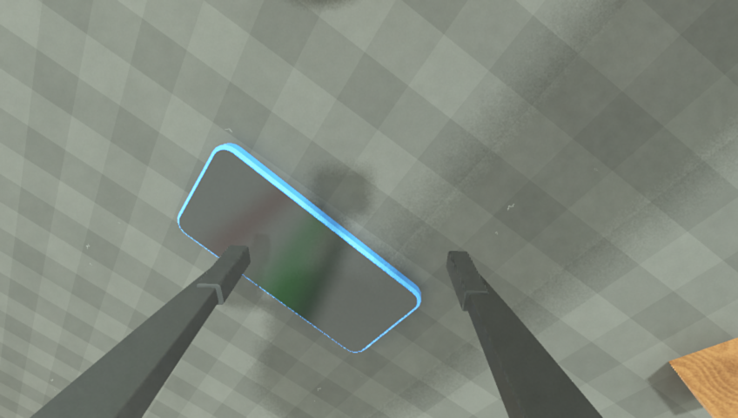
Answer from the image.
Point 338,299 is at a depth of 19.8 centimetres.
The phone at 296,250 and point 432,347 sit about 11.6 centimetres from each other.
The distance from the camera to the phone at 296,250 is 18.8 centimetres.
Seen from the camera, point 716,150 lies at a depth of 13.8 centimetres.
Between point 432,347 and point 24,405, the one that lies farther from the camera is point 24,405.
